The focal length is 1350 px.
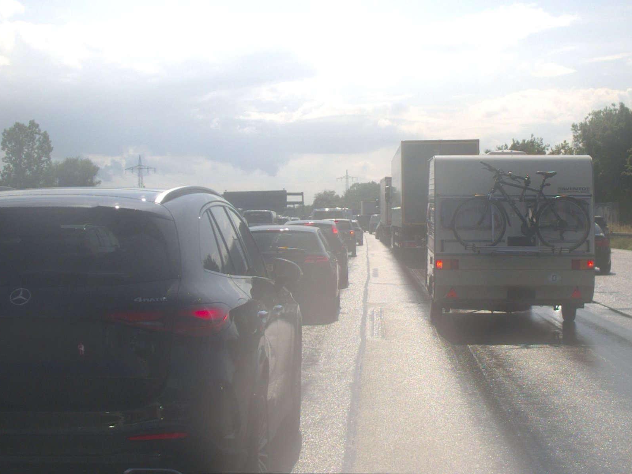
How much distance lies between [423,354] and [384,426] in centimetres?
551

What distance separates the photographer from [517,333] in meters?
17.9

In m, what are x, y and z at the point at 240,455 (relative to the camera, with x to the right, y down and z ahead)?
(-0.31, 0.89, 5.54)

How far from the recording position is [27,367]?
5.52 metres

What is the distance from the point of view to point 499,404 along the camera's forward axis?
17.9 metres

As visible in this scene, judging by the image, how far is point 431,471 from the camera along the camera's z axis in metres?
8.12

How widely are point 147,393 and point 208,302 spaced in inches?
17.2

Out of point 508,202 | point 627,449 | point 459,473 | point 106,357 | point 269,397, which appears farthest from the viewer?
point 508,202

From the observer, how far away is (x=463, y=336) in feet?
58.2

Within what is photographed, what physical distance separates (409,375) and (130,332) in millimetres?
7872

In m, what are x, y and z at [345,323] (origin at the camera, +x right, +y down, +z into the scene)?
(0.43, 1.23, 19.38)

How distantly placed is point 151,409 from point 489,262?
12837 millimetres

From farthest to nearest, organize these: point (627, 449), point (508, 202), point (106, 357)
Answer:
point (508, 202) → point (627, 449) → point (106, 357)

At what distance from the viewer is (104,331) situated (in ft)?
17.5

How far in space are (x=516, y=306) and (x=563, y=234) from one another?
1.19m

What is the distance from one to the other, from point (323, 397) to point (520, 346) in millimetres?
5481

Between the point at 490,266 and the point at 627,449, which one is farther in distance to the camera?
the point at 490,266

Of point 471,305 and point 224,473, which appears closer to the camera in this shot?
point 224,473

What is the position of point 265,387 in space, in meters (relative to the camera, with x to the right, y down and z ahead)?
(-0.25, 0.74, 6.74)

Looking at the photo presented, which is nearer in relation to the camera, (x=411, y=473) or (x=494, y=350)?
(x=411, y=473)

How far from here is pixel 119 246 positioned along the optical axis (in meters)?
5.45

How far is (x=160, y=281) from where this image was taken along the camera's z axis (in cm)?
552

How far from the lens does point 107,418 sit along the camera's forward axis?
5435 mm
